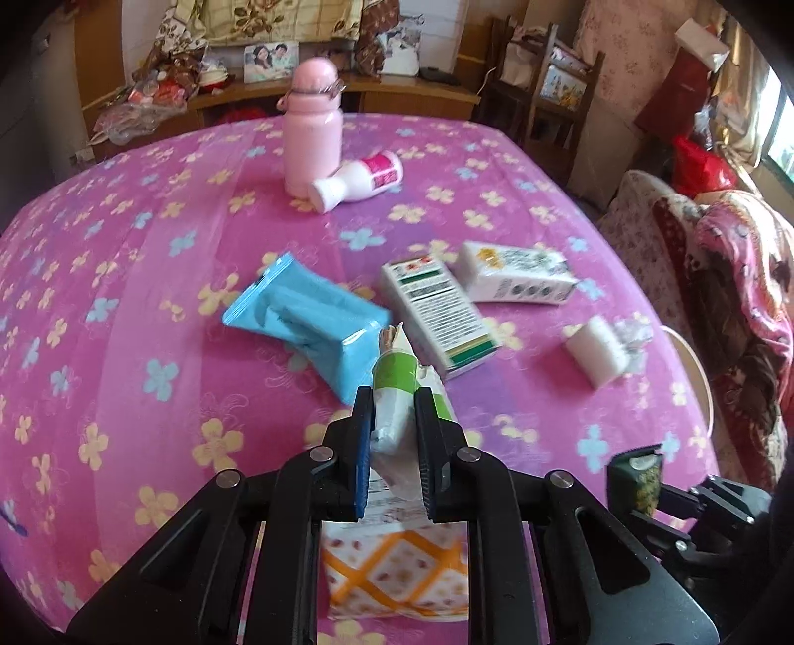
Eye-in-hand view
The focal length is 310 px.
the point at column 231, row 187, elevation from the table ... 0 mm
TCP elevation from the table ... 75 mm
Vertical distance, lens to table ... 201 mm
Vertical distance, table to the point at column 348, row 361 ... 23 mm
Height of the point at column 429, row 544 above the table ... 24 mm
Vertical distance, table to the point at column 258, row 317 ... 26 mm
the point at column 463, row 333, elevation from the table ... 27 mm
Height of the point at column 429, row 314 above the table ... 27 mm
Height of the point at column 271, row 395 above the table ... 0 mm
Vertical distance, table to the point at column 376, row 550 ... 19 mm
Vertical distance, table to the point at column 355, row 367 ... 18 mm
